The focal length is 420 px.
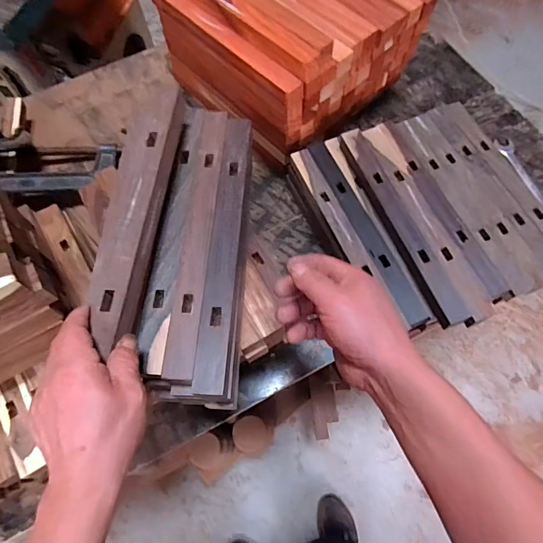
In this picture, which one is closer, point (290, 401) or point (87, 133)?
point (87, 133)

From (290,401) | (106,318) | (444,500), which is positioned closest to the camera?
(444,500)

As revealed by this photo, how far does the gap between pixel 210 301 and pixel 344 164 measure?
14.02 inches

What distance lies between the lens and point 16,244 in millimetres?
401

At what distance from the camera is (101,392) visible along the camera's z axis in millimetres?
309

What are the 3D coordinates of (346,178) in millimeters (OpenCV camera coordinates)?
(115, -143, 650)

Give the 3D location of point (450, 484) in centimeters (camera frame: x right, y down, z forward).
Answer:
(12.9, 15.3, 30.2)

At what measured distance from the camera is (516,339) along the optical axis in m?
1.332

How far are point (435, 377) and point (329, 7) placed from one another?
1.845ft

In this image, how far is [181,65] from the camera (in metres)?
0.797

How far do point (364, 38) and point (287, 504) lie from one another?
3.754 ft

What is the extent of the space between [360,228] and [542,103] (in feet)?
5.353

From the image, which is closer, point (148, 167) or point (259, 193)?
point (148, 167)

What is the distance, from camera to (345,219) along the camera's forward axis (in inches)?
24.20

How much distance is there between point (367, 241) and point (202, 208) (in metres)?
0.256

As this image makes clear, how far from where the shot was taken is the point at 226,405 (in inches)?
17.14

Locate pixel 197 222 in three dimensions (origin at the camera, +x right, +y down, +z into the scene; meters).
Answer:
(-0.081, -0.053, 0.461)

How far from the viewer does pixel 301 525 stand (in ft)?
3.770

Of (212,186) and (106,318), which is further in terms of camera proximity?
(212,186)

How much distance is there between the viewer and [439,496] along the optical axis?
1.023 ft

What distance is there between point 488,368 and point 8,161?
135.1 cm

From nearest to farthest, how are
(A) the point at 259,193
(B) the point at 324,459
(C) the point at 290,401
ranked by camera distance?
(A) the point at 259,193
(C) the point at 290,401
(B) the point at 324,459

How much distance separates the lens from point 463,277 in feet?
1.809
